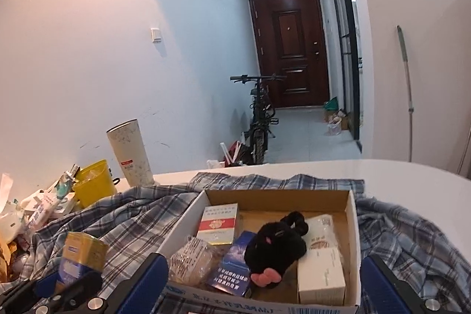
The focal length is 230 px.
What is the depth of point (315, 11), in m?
2.920
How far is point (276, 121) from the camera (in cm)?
224.6
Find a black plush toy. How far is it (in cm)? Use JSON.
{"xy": [278, 245], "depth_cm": 21.7}
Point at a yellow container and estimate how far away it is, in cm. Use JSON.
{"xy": [93, 182], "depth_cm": 41.8}
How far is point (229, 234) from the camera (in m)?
0.303
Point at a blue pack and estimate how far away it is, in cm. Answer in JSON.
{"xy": [231, 267], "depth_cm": 25.5}
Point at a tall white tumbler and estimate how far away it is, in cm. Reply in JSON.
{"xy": [130, 152], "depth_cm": 45.2}
